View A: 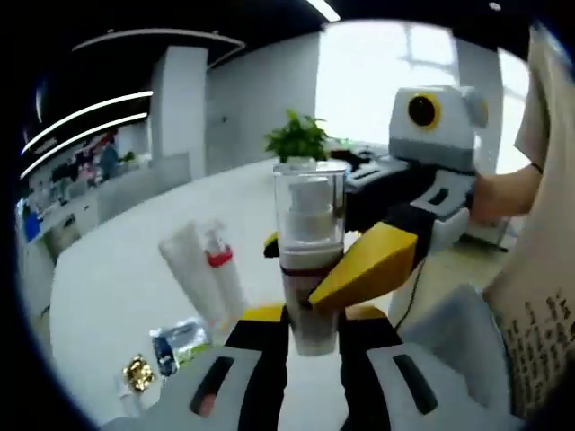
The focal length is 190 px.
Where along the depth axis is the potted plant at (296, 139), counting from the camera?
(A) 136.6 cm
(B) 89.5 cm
(B)

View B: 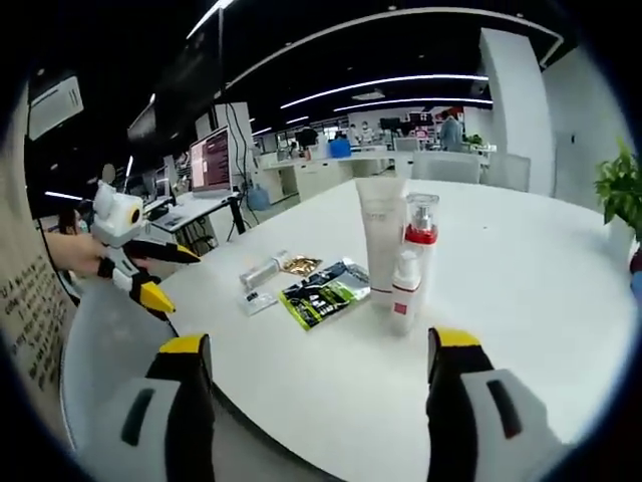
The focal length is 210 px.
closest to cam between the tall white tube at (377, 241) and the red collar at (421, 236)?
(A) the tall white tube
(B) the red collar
(B)

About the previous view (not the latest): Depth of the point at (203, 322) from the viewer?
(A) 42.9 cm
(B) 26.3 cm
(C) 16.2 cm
(B)

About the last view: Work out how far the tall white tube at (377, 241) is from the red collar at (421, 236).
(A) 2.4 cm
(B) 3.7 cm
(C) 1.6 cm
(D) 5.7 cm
(D)

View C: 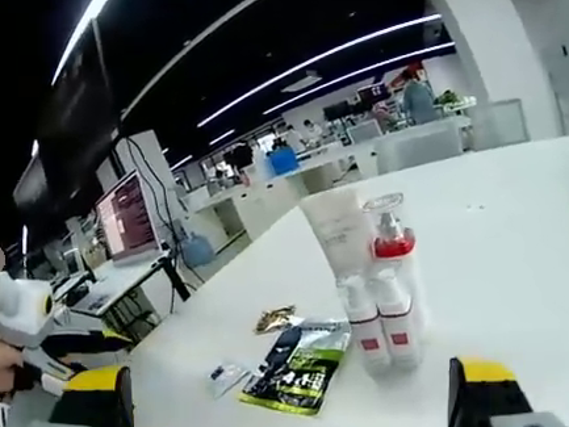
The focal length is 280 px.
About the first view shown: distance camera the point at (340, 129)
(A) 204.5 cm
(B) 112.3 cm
(A)

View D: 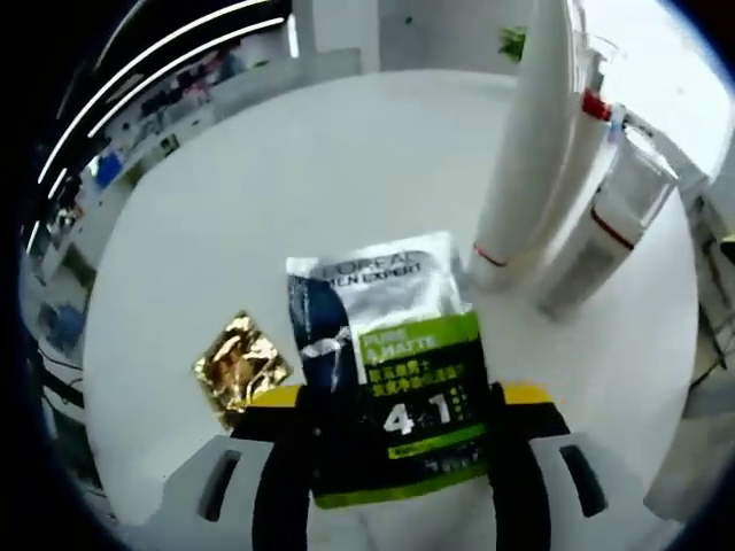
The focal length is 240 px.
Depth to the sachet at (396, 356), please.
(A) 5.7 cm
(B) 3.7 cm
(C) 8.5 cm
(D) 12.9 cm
(D)

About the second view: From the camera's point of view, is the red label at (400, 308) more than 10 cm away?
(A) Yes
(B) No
(A)

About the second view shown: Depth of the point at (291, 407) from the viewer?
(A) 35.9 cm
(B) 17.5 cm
(B)

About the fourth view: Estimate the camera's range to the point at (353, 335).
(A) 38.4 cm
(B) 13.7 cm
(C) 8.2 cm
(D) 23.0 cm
(B)

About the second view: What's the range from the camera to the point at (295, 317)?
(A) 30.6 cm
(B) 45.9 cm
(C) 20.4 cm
(A)

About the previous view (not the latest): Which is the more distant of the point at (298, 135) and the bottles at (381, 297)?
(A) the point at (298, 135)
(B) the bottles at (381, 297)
(A)

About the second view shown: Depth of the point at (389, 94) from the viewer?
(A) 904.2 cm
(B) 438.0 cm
(B)

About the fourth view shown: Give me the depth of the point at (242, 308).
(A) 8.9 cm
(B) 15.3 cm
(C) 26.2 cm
(B)

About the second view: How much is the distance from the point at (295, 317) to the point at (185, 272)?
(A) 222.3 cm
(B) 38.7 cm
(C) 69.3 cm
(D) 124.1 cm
(B)

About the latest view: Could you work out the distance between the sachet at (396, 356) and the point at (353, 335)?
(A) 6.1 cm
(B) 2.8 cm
(B)

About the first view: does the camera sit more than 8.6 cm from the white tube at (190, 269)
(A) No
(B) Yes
(B)

